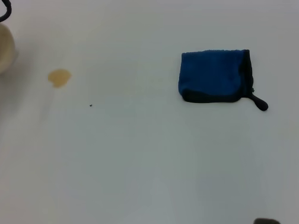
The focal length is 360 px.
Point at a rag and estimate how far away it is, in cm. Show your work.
Position in the image: (216, 76)
Opposite edges: (180, 71), (253, 80)
Apparent size = sqrt((253 - 180)^2 + (80 - 71)^2) = 74 px
Actual size ≈ 12.6 cm
Distance = focal length * actual size / apparent size = 360 * 12.6 / 74 = 61.3 cm
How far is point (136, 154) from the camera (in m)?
0.549
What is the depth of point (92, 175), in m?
0.531
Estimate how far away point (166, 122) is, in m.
0.581
